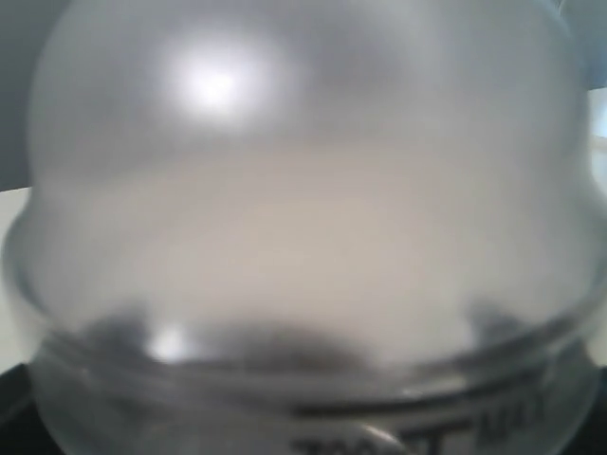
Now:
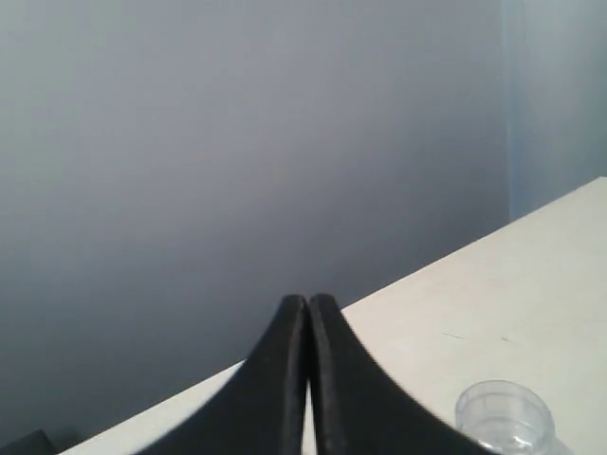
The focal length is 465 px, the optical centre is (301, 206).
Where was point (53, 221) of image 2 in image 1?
out of view
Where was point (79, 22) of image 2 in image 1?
out of view
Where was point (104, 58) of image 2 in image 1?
out of view
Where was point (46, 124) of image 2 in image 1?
out of view
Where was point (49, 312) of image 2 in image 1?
out of view
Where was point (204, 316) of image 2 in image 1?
out of view
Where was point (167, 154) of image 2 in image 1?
out of view
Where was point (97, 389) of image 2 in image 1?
out of view
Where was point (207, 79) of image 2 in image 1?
out of view
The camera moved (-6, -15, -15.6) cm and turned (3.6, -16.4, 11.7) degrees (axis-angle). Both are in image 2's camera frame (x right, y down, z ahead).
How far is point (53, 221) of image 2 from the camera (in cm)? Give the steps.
Match in image 1: out of view, so can't triangulate
Estimated depth ≈ 71.3 cm
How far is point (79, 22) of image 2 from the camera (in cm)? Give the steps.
Match in image 1: out of view, so can't triangulate
Estimated depth ≈ 64.9 cm
